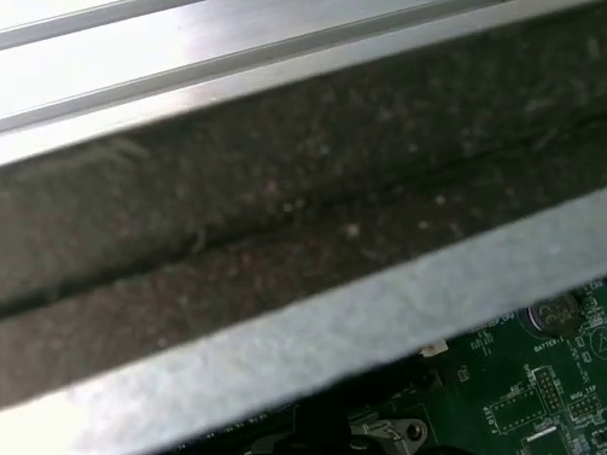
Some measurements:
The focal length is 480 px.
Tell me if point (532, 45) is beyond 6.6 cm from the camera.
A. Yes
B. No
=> B. No
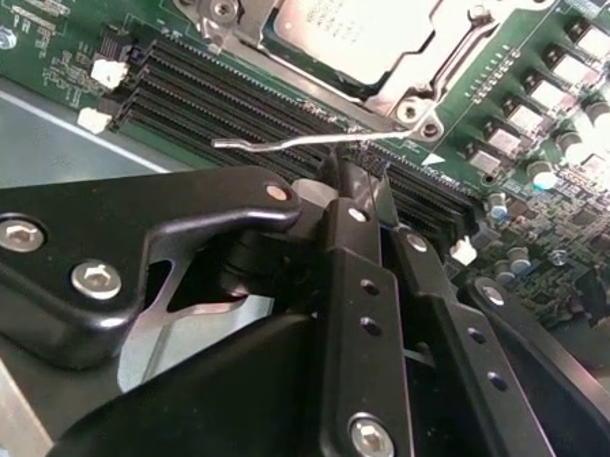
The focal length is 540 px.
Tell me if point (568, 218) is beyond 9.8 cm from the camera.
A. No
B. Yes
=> B. Yes
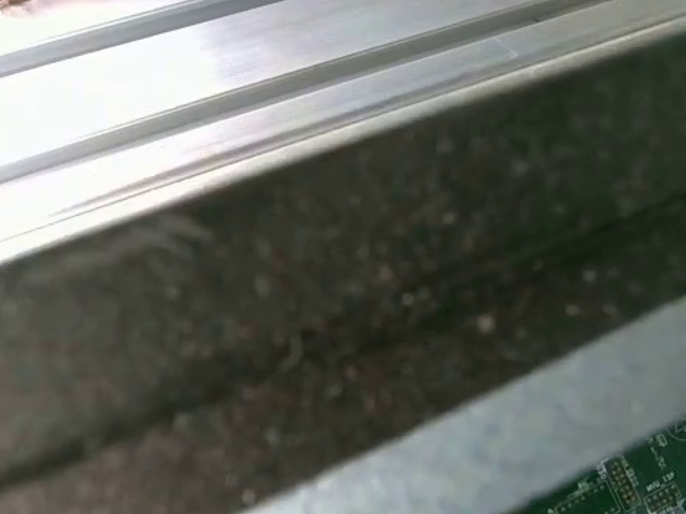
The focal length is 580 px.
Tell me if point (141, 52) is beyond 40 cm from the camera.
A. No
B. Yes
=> A. No
